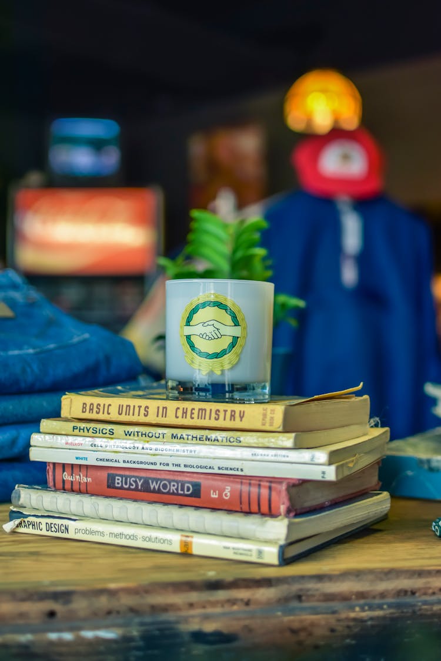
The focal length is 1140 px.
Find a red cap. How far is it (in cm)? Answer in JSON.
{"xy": [340, 164], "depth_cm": 204.9}
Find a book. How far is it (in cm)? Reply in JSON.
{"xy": [201, 513], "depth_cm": 84.5}
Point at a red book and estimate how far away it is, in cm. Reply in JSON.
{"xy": [213, 488], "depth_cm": 85.6}
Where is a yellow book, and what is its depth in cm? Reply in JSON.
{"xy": [201, 433], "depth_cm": 86.4}
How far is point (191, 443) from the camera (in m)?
0.87
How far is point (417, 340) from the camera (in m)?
2.01
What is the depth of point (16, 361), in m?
1.01
